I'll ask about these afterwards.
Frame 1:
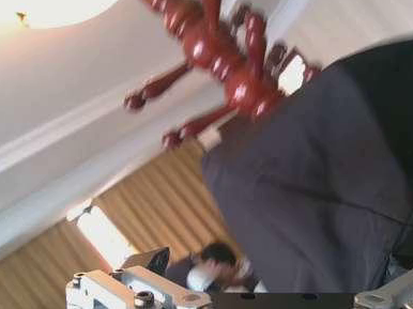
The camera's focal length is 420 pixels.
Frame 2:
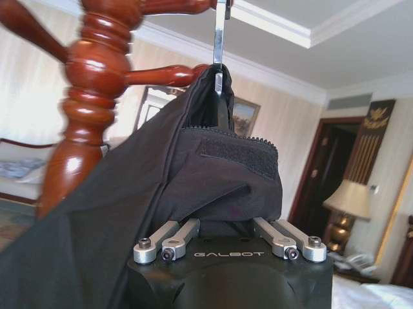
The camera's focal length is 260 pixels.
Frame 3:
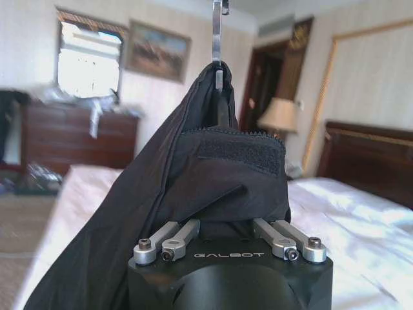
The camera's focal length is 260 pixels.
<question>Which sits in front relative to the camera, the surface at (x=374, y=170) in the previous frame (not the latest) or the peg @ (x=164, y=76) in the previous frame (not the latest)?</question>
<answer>the peg @ (x=164, y=76) in the previous frame (not the latest)</answer>
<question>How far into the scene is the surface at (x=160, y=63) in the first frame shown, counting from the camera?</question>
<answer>roughly 367 cm</answer>
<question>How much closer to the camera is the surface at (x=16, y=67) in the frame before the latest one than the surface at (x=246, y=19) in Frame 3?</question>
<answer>75 cm</answer>
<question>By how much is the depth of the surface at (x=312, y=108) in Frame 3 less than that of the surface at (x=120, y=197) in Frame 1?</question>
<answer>224 cm</answer>
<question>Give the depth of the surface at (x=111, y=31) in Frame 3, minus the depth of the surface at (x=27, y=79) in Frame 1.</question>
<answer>43 cm</answer>
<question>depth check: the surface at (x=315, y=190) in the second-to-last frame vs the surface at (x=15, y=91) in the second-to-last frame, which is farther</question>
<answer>the surface at (x=315, y=190) in the second-to-last frame</answer>
